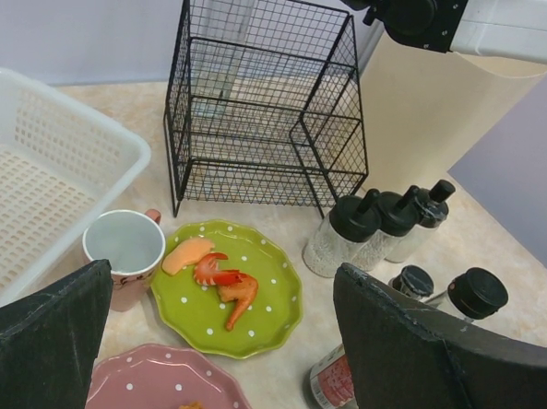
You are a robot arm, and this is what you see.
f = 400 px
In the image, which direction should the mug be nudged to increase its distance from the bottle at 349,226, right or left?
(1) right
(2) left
(2) left
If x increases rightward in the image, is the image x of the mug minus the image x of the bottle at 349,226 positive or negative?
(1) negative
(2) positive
(1) negative
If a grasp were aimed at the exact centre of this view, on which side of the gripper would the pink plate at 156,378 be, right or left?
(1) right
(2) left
(2) left
